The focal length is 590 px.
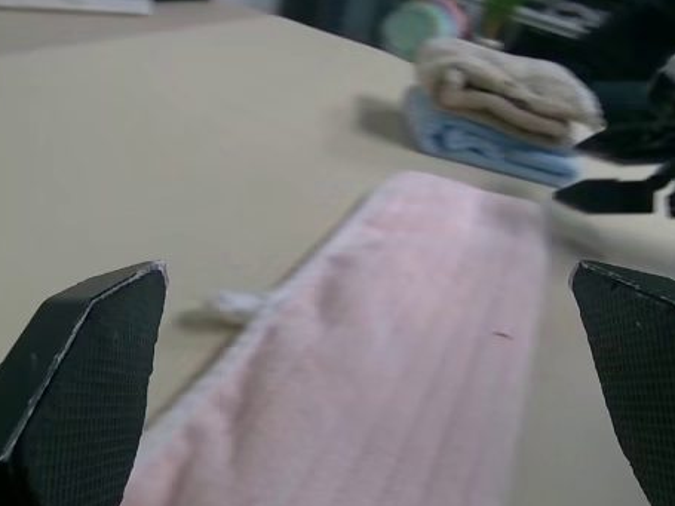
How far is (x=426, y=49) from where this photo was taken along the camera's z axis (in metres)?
0.56

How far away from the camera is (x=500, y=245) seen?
1.278ft

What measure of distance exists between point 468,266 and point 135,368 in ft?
0.93

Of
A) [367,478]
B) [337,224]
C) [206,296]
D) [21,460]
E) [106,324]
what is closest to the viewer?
[21,460]

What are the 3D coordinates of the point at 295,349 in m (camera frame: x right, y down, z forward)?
(-0.018, 0.040, 0.245)

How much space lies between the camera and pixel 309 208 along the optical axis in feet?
1.22

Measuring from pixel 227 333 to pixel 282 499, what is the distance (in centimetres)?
8.1

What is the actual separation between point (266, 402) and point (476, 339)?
12.1 centimetres

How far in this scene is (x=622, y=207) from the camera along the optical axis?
1.415 feet

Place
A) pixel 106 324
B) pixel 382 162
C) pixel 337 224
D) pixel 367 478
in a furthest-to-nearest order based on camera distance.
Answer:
pixel 382 162
pixel 337 224
pixel 367 478
pixel 106 324

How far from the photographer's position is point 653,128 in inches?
15.40

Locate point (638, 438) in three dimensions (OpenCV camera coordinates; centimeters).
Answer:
(4.2, 2.6, 8.3)

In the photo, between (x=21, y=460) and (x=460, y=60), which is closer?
(x=21, y=460)

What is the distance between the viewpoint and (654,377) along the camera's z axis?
0.08m

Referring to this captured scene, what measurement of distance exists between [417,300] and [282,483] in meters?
0.14

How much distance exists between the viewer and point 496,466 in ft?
0.73

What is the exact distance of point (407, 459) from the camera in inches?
8.36

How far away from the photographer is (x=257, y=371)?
0.748 ft

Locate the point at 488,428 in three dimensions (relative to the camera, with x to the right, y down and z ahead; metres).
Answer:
(0.061, 0.071, 0.239)

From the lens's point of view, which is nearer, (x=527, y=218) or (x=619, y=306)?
(x=619, y=306)

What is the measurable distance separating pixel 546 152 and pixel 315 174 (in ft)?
0.78

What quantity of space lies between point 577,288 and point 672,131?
344 mm

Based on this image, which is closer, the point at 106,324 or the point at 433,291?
the point at 106,324
